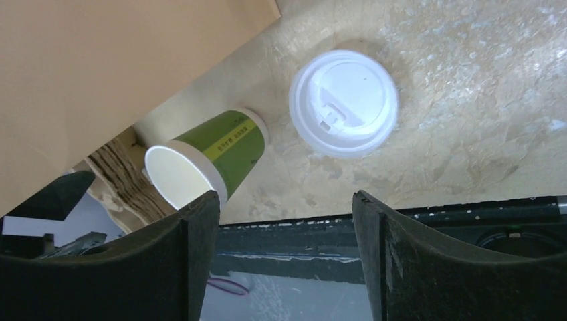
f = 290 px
Suppose the picture is reflected across a vertical line. Would the paper cup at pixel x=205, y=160 then sit to the right or left of the white plastic lid?
right
Scanning the gripper left-to-right across the camera view, does it line up with the white plastic lid before or after crossing where it is now?
after
